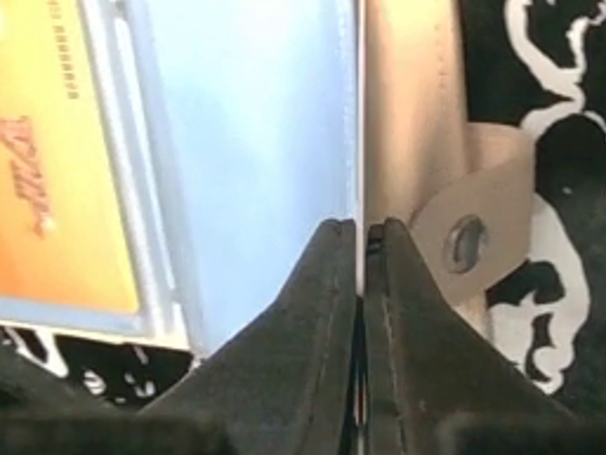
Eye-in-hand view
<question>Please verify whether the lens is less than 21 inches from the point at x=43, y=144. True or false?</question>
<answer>true</answer>
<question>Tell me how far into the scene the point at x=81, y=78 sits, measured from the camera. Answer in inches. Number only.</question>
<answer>9</answer>
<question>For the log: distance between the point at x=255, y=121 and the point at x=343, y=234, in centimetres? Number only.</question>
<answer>8</answer>
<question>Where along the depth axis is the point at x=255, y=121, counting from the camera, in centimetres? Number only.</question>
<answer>21</answer>
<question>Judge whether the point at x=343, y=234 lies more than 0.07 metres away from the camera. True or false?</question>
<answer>true</answer>
